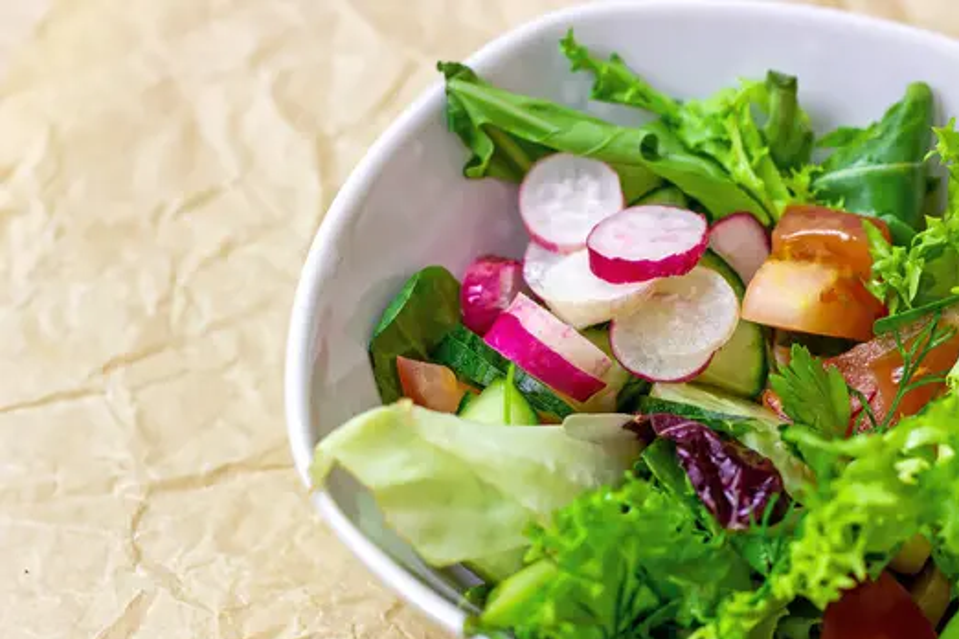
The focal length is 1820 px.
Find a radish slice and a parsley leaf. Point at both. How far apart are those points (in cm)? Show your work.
Radish slice: at (548, 349), depth ~ 40.0 cm
Parsley leaf: at (812, 393), depth ~ 37.5 cm
Offset in the image plane ~ 5.5 cm
Depth offset = 40.0 - 37.5 = 2.5 cm
Total distance = sqrt(offset in the image plane**2 + depth offset**2) = sqrt(5.5**2 + 2.5**2) = 6.0 cm
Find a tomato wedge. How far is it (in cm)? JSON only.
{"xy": [890, 368], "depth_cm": 39.4}
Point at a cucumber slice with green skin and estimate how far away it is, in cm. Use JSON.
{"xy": [739, 347], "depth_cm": 40.9}
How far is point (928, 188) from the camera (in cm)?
44.7
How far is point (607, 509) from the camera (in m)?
0.34
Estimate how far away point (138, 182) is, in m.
0.53
